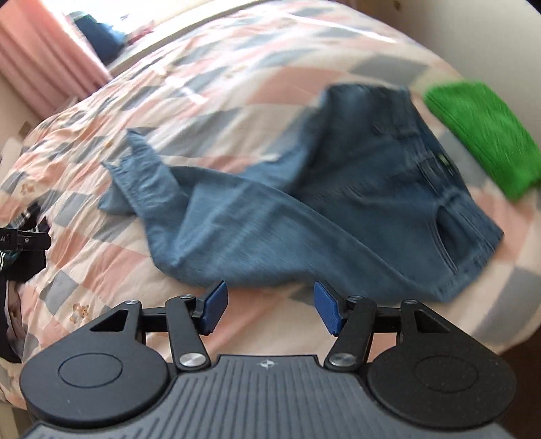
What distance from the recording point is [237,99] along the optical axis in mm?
496

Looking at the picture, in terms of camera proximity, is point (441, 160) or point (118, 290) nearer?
point (441, 160)

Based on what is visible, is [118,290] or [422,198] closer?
[422,198]

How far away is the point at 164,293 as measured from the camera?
363 mm

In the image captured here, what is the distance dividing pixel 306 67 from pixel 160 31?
1.919 m

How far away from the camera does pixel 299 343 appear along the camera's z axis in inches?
10.97

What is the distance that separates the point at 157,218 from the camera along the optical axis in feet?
1.437

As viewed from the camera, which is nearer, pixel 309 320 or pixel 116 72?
pixel 309 320

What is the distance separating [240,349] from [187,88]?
2.312ft

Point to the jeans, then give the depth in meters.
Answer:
(338, 216), 0.324 meters

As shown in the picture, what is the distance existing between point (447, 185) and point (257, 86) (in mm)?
420

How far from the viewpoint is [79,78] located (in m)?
1.238

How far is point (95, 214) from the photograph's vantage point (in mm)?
533

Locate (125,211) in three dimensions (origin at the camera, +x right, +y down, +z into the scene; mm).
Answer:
(-312, -32, 488)

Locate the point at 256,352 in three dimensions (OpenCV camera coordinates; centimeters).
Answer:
(-1.4, 15.9, 28.8)

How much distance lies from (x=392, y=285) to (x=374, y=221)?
85 mm

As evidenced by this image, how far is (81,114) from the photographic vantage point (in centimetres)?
89.3

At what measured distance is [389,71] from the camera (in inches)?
16.72
